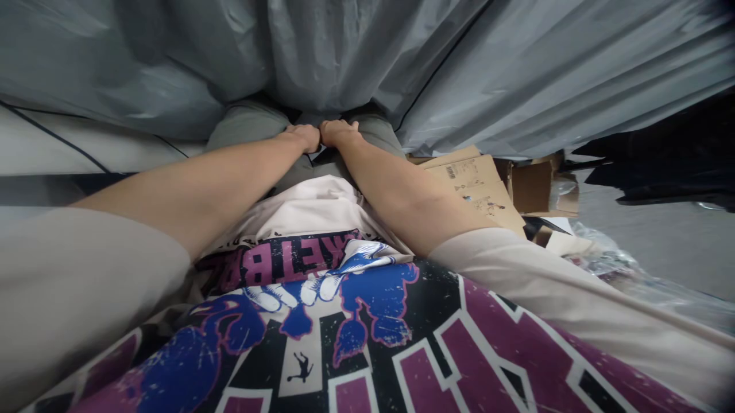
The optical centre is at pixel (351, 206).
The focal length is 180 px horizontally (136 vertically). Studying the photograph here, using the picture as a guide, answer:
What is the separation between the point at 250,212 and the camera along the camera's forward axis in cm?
23.4

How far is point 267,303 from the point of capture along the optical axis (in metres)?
0.135

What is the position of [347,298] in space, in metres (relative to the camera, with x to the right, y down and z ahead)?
(-0.003, 0.084, 0.124)

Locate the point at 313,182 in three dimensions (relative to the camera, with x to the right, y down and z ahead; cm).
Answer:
(-5.1, -4.2, 24.2)

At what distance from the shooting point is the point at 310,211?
0.682 feet

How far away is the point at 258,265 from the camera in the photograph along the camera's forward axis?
16.5cm

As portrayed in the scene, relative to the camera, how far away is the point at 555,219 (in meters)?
1.160

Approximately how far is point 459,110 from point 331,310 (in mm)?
578

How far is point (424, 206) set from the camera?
186 millimetres

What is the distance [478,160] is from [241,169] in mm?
832

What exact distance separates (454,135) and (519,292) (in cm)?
62.8

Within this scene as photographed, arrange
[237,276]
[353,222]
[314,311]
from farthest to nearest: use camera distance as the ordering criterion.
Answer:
[353,222]
[237,276]
[314,311]

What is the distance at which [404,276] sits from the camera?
4.98 inches

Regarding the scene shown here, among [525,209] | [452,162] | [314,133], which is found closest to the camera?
[314,133]

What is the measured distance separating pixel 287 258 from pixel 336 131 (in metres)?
0.327

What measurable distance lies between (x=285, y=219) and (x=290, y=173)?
133 mm

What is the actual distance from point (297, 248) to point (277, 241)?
0.074 ft

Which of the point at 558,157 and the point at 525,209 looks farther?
the point at 558,157

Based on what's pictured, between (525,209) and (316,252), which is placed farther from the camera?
(525,209)

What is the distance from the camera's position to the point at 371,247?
0.155m

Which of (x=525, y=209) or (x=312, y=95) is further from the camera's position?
(x=525, y=209)

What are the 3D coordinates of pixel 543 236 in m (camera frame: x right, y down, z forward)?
(1.028, 0.220, 0.969)

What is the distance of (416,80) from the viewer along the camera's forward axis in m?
0.353
